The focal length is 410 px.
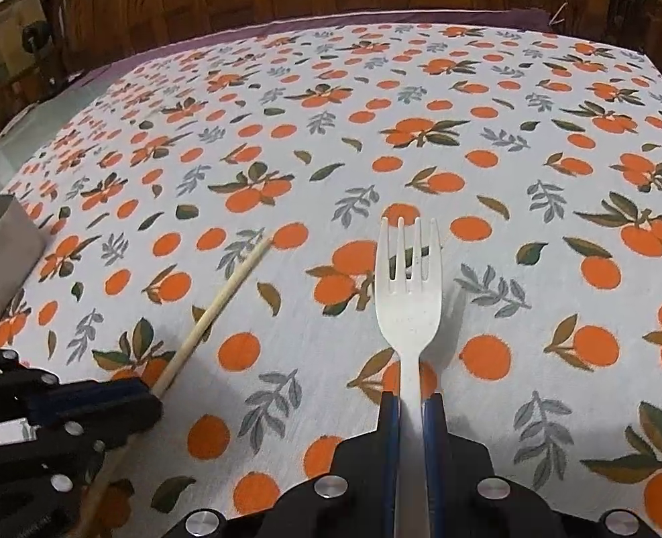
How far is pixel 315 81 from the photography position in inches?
15.22

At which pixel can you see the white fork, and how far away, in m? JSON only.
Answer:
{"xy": [410, 309], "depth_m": 0.145}

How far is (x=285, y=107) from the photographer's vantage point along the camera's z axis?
35.4 centimetres

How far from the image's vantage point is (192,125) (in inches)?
14.94

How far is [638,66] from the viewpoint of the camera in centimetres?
34.6

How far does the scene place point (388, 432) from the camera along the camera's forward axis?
97 millimetres

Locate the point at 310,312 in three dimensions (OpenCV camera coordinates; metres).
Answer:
(-0.009, 0.020, 0.192)

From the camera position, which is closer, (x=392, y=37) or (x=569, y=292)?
(x=569, y=292)

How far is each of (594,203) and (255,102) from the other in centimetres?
31.2

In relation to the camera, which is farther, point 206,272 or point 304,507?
point 206,272

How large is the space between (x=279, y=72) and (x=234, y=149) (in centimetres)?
16.8

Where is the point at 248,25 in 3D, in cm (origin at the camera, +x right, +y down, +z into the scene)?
(-30.5, -79.4, 117.6)

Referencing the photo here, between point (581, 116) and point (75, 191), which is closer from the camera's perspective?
point (581, 116)

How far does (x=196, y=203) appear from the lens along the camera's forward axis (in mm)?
277

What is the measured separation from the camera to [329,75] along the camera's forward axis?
39.2 centimetres

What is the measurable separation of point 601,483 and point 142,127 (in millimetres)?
491

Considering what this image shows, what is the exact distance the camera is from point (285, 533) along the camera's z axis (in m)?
0.06

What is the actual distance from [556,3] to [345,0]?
59.4cm
